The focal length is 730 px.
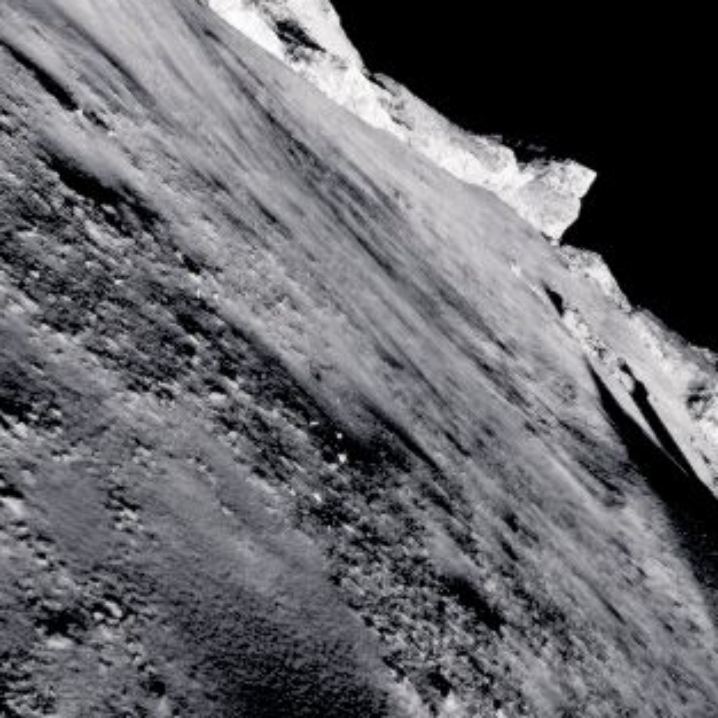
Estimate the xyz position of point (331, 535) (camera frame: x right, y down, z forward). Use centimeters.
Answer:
(-14, 79, 326)

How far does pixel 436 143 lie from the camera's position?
132 feet

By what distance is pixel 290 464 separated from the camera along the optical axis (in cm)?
349

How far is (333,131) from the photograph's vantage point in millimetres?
27393

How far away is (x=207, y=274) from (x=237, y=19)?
2649 centimetres

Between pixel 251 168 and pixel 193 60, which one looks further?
pixel 193 60

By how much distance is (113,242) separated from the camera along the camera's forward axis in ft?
12.0

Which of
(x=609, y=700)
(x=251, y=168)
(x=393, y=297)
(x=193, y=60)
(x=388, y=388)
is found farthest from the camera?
(x=393, y=297)

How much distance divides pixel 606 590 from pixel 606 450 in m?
16.7

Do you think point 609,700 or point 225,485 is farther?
point 609,700

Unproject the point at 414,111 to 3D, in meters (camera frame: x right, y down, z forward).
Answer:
(2.55, -13.27, 41.53)

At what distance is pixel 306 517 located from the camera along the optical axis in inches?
125

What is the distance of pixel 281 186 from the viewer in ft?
34.1

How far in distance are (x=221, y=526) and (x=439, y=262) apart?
25.1 metres

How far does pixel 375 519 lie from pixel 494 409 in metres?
11.6

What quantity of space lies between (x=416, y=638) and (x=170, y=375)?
156 centimetres

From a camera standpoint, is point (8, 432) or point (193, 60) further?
point (193, 60)

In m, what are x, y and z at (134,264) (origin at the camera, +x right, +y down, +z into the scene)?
(-1.19, -0.49, 3.71)

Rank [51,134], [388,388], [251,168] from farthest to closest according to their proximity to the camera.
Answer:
1. [251,168]
2. [388,388]
3. [51,134]

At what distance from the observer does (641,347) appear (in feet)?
160

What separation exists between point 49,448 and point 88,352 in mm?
701

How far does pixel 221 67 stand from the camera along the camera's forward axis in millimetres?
12680

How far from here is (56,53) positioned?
4.86m
